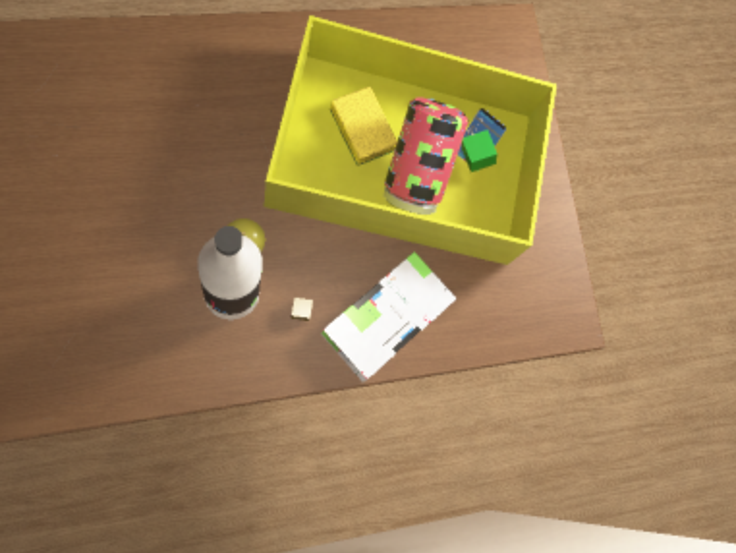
The depth at the block at [480, 151] is one hundred twenty-seven centimetres.
For the bottle at [230, 273] versus point [342, 321], the deeper object is point [342, 321].
Of point [478, 130] and point [344, 416], the one with the larger depth is point [344, 416].
The distance between the camera and the box at [387, 316] comes out to one hundred twenty-four centimetres.
The camera is separated from the jar at [424, 155] by one hundred twenty-one centimetres.
The range from the camera to point [315, 207] is one hundred twenty-four centimetres.
The direct distance between point [377, 292] and the jar at [424, 155] works out to twenty-one centimetres.
